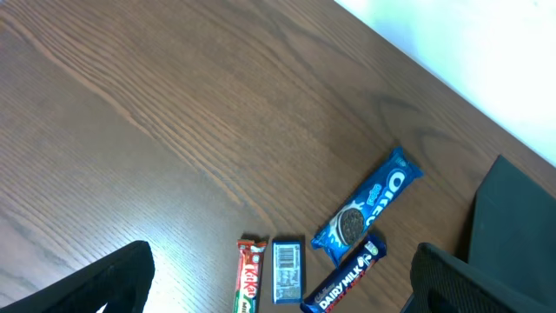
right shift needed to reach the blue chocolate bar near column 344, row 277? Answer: yes
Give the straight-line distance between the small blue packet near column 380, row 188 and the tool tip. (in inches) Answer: 12.5 inches
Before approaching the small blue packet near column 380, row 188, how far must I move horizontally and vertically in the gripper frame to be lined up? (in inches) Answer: 5.4 inches right, 5.3 inches down
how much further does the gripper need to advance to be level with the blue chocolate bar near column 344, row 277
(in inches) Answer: 7.9 inches
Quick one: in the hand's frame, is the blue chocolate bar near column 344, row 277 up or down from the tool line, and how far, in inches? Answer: 9.6 inches down
